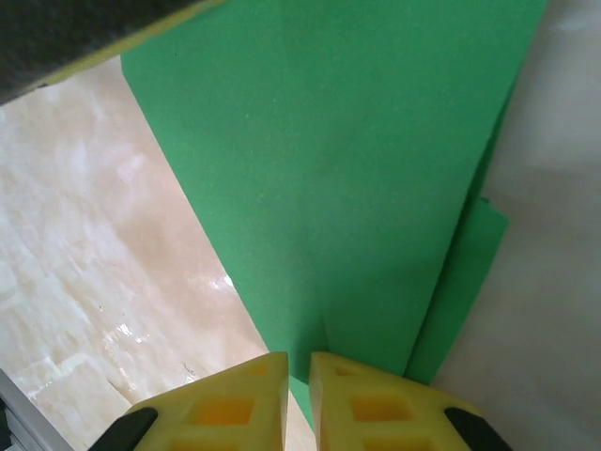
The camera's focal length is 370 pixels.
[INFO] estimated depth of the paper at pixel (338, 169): 0.07 metres
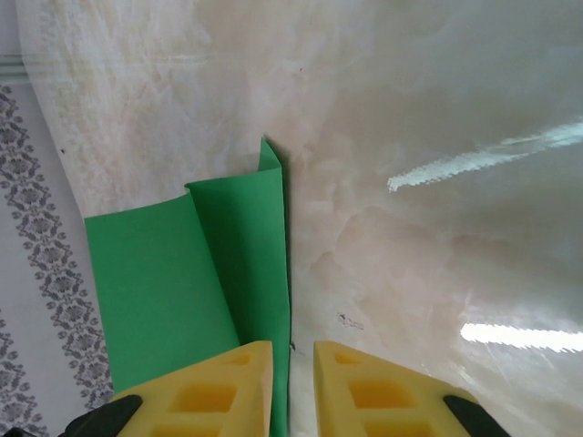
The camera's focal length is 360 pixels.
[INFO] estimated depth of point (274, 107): 0.15 metres
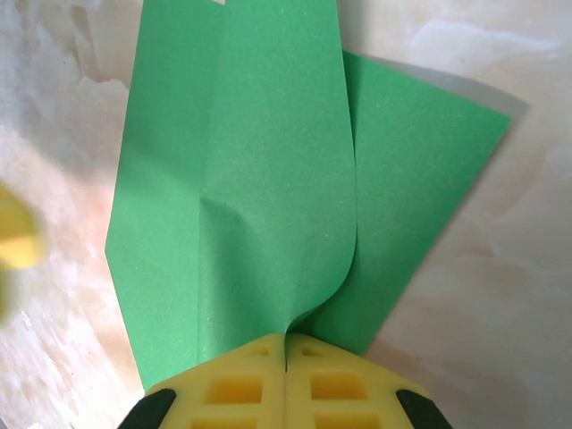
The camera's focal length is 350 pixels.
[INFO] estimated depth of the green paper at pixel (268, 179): 0.08 metres
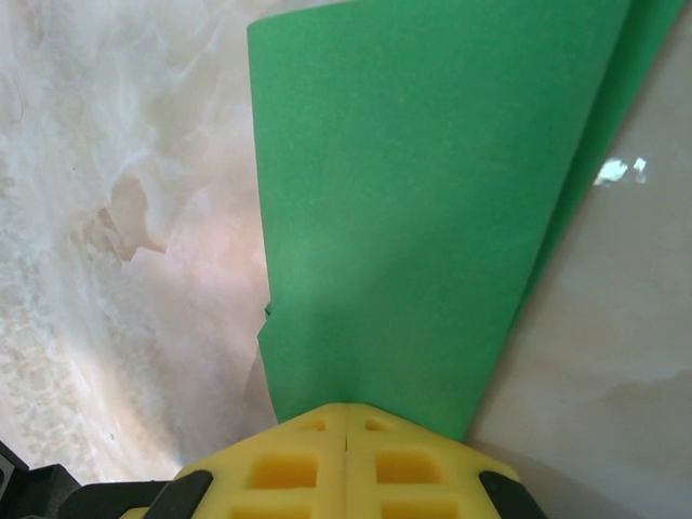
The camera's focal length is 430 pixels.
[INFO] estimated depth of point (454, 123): 0.06 metres
